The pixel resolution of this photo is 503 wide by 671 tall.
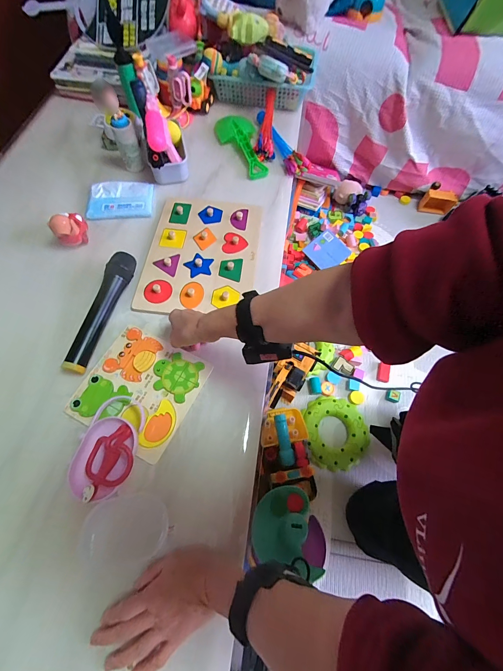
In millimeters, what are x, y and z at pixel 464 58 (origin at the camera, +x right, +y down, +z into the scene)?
(606, -788, 825)

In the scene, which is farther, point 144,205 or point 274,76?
point 274,76

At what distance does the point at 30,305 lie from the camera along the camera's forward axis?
55.5 centimetres

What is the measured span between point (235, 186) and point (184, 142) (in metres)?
0.153

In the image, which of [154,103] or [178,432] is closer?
[178,432]

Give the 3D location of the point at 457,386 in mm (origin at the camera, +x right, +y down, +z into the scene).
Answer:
(147, 36, 207)

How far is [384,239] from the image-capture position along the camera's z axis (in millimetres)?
1072

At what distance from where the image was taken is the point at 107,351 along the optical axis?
1.641 feet

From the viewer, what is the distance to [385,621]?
0.627 ft

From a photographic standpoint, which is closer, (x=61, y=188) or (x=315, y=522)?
(x=315, y=522)

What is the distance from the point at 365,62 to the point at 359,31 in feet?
0.387

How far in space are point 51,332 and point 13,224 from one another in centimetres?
28.8

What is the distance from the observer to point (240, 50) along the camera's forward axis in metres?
0.728

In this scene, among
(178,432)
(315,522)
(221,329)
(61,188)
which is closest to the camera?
(221,329)

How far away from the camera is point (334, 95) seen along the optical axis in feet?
2.963

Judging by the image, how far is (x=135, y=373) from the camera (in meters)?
0.487

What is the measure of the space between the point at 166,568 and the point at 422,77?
1306mm

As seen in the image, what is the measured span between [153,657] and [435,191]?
142.8 cm

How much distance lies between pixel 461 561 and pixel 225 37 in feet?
3.677

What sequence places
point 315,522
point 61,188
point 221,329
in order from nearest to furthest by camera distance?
point 221,329 < point 315,522 < point 61,188

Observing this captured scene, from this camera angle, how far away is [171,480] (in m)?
0.421

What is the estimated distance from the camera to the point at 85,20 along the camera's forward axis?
0.763 m

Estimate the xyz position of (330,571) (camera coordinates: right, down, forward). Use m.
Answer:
(0.178, 0.531, 0.652)
